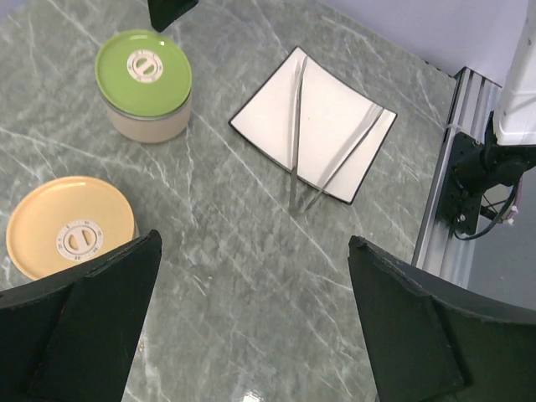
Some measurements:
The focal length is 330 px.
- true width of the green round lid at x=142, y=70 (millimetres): 114
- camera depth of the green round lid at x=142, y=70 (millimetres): 412
